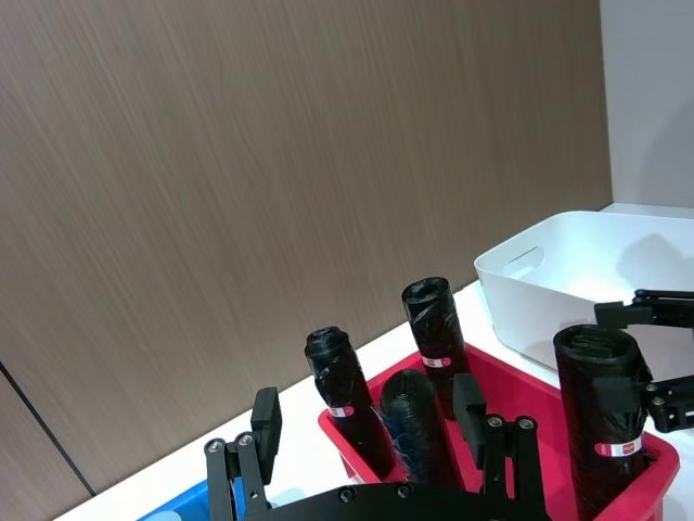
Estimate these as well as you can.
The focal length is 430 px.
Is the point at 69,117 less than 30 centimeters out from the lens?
No
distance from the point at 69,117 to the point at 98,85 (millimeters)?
45
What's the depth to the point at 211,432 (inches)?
22
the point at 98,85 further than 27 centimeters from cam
Yes
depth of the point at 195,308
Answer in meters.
0.53
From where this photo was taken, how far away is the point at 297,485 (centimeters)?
44
